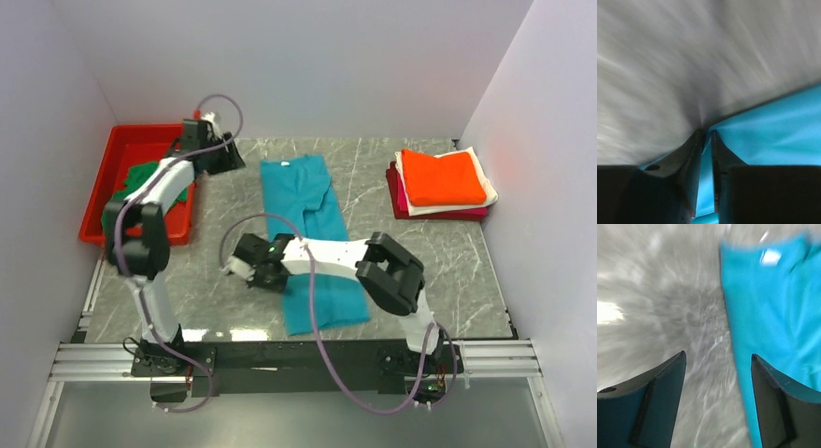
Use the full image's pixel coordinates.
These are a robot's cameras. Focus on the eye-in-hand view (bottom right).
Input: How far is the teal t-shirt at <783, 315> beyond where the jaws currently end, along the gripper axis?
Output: about 13.8 cm
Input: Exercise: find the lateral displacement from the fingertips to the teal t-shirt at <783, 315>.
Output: 9.8 cm right
